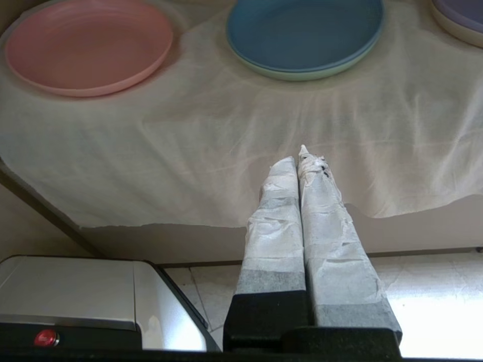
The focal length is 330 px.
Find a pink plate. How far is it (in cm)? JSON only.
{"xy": [89, 46], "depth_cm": 43.3}
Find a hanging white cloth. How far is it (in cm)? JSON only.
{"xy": [299, 131], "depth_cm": 38.5}
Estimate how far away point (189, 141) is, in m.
0.389
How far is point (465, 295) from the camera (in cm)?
68.6
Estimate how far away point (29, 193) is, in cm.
45.4
